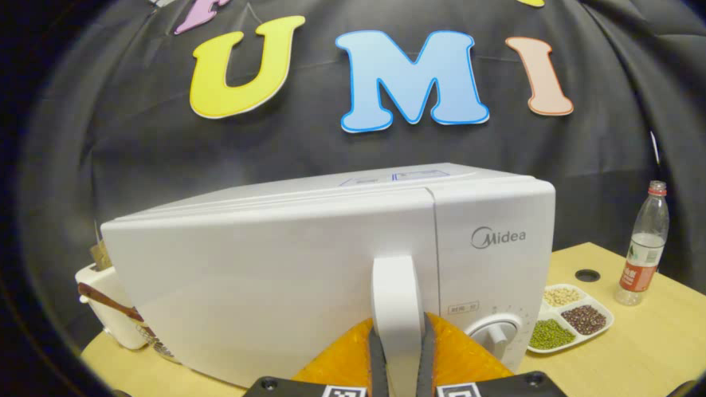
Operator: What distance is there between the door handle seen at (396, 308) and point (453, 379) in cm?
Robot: 4.8 cm
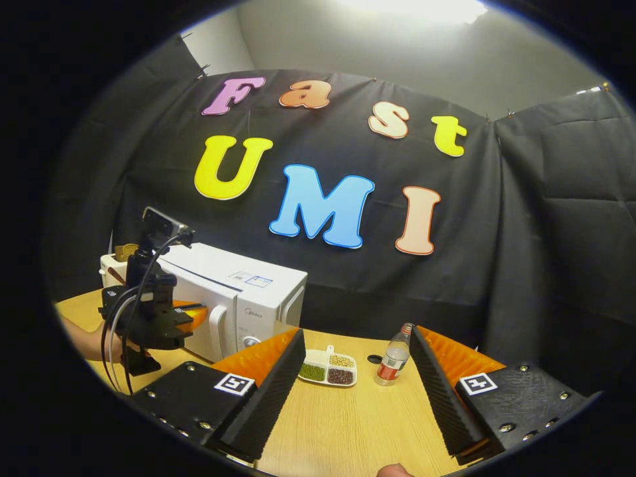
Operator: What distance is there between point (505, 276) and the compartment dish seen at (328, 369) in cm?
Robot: 70.9 cm
